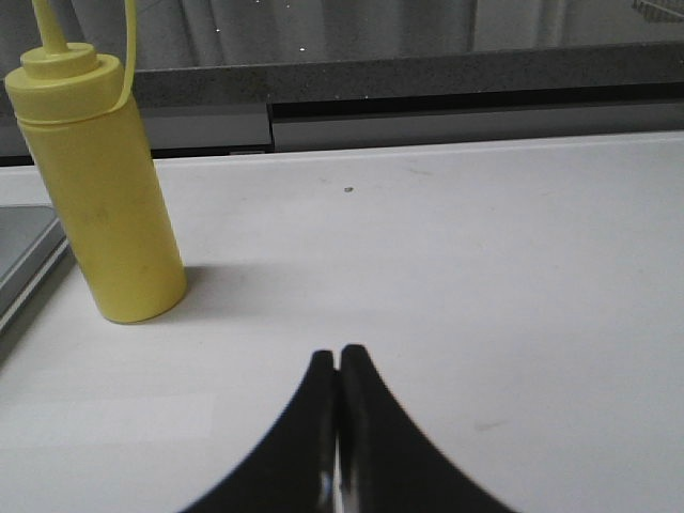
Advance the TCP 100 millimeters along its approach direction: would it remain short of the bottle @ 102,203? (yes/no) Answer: yes
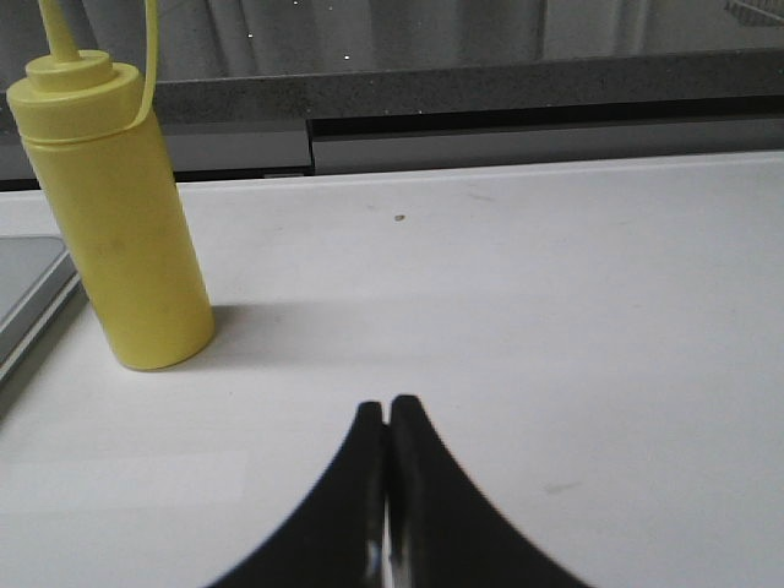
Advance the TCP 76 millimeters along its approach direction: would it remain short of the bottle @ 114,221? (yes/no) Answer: yes
